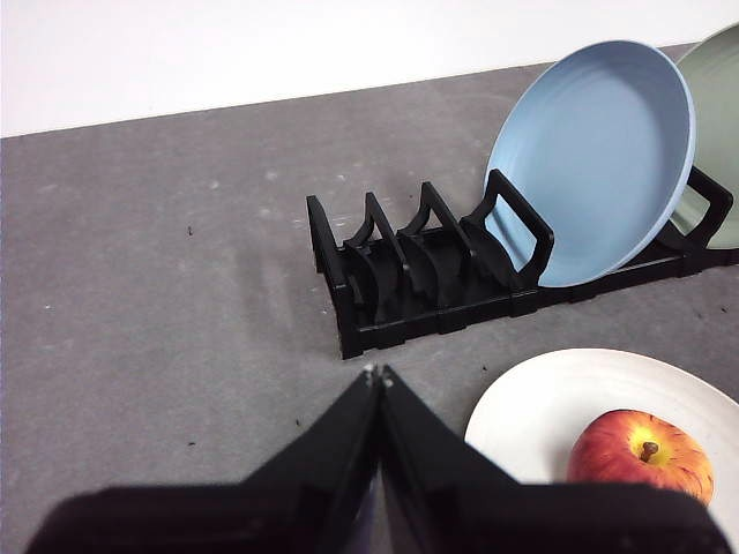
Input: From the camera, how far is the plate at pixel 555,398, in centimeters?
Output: 37.2 centimeters
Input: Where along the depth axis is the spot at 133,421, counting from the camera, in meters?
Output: 0.375 meters
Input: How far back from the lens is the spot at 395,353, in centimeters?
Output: 41.5 centimeters
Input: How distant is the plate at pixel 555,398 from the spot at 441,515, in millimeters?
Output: 335 millimeters
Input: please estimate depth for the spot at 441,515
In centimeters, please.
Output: 6.4 centimeters
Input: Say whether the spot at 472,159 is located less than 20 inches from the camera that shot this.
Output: nope
